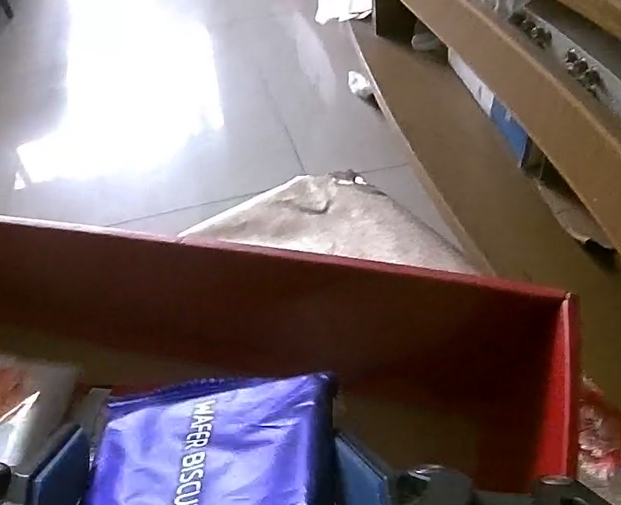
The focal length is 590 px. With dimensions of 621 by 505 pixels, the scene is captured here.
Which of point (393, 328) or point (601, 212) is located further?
point (601, 212)

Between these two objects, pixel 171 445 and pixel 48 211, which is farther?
pixel 48 211

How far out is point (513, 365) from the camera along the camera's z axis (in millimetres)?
198

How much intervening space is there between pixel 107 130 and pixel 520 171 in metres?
0.64

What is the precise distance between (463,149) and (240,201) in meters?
0.29

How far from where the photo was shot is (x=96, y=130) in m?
0.91

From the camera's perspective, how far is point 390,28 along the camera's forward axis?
77.9 cm

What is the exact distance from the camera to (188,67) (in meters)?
1.03

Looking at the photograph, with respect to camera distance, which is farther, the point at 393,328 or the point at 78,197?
the point at 78,197

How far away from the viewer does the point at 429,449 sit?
0.21m

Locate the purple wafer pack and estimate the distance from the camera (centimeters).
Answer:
(211,483), 11.4 centimeters

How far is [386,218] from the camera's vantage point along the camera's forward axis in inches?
11.85

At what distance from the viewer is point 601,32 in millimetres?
362

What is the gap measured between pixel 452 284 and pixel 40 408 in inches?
5.62

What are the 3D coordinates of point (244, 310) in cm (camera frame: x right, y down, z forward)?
(-2.4, 2.1, 21.7)

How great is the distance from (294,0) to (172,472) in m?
1.28

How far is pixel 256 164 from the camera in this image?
80.4cm

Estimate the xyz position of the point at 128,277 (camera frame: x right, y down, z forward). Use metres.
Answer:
(-0.070, 0.009, 0.220)
